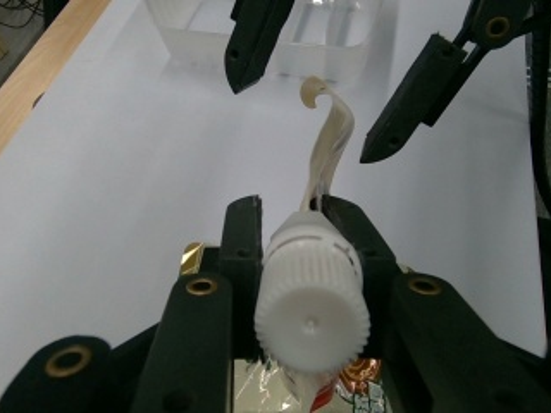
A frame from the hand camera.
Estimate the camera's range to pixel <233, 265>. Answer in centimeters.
7.9 centimetres.
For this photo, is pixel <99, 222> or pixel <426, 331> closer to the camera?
Pixel <426, 331>.
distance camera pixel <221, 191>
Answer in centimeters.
33.0 centimetres.
